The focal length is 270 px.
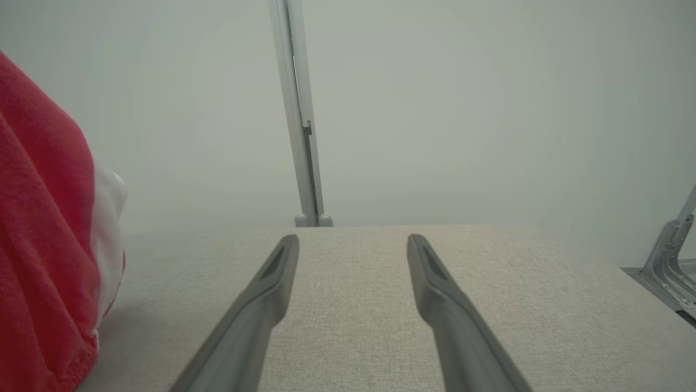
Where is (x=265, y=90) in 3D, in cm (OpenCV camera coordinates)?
(-20.5, -31.5, 66.6)

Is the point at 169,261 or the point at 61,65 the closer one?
the point at 169,261

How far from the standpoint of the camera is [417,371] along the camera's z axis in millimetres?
224

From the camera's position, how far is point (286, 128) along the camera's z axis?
70.6cm

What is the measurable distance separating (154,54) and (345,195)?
59.0 centimetres

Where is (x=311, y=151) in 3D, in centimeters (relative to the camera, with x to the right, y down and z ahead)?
(-9.9, -17.6, 72.3)

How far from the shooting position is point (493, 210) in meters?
0.753

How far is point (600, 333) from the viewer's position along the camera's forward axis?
0.797 ft

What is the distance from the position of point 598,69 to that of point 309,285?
2.536 feet

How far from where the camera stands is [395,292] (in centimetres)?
30.6

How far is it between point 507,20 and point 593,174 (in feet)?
1.466

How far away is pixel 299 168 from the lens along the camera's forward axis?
757 millimetres

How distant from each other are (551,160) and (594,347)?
596 millimetres

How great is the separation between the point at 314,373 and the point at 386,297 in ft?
0.362

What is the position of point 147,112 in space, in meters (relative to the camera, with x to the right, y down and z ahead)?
(-0.537, -0.280, 0.704)

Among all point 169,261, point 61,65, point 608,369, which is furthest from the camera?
point 61,65

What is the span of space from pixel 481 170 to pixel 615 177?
34.7 cm

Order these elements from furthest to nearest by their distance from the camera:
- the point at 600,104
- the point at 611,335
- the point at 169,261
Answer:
the point at 600,104
the point at 169,261
the point at 611,335

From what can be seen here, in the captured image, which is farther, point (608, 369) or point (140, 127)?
point (140, 127)

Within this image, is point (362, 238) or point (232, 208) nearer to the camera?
point (362, 238)

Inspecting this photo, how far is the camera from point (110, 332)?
10.65 inches

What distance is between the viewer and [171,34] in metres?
0.618

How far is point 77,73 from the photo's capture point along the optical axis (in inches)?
26.15
